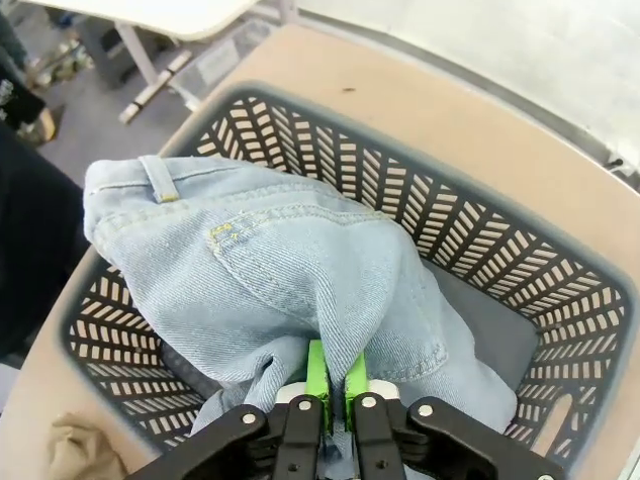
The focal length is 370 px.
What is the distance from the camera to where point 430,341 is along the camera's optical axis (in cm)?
15.1

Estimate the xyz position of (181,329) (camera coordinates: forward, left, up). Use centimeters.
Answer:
(14.1, 5.7, -3.7)

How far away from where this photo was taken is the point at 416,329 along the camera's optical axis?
0.151 m

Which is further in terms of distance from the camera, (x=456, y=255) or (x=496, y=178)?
(x=496, y=178)

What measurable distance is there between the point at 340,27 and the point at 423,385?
1865 mm

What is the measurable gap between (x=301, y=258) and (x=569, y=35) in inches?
55.80

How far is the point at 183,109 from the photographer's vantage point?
1549 mm

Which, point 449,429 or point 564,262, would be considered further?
point 564,262

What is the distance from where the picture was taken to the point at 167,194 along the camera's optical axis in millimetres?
158

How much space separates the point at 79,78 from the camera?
1.807 metres

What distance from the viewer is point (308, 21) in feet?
5.553

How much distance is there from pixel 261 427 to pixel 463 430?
54 millimetres

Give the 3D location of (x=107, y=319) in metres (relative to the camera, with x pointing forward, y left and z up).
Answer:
(0.225, 0.149, -0.056)

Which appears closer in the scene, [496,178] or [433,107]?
[496,178]

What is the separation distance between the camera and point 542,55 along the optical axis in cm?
109.9

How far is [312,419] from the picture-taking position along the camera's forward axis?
3.67 inches

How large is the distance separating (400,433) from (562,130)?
1.661 metres
